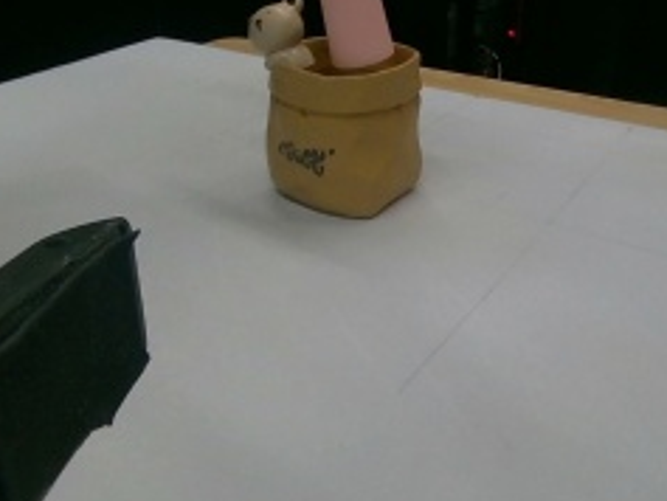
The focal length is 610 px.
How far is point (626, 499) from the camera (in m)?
0.18
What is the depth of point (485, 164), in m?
0.37
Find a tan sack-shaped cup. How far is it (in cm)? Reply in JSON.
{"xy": [344, 136], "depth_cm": 29.7}
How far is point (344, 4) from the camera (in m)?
0.29
